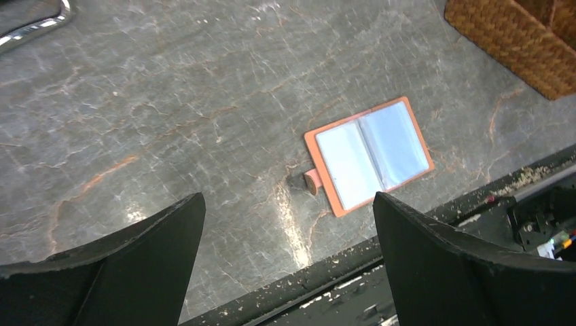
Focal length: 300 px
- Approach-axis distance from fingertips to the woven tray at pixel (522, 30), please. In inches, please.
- 12.3 in
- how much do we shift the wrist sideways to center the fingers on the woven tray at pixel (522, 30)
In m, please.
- right 0.317 m
